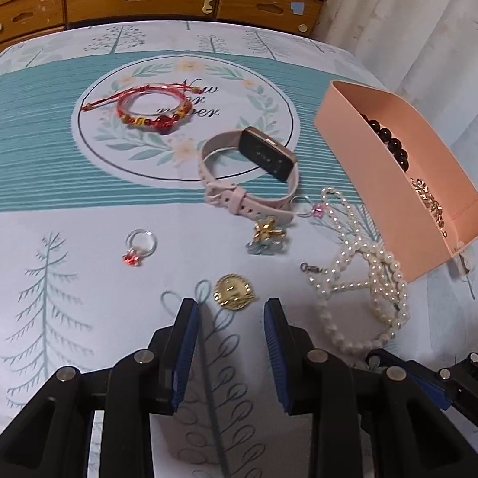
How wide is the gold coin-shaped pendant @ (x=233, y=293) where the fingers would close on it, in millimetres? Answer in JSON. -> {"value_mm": 21}
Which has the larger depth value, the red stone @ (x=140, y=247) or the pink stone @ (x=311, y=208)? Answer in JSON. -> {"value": "pink stone"}
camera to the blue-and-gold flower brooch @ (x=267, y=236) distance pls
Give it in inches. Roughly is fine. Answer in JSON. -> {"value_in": 6}
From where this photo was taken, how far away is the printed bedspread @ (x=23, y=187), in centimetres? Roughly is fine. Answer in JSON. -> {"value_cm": 14}
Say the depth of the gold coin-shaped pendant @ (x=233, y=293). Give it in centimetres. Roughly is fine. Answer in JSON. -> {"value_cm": 14}
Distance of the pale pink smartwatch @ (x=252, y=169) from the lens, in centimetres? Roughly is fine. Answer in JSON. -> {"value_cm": 19}
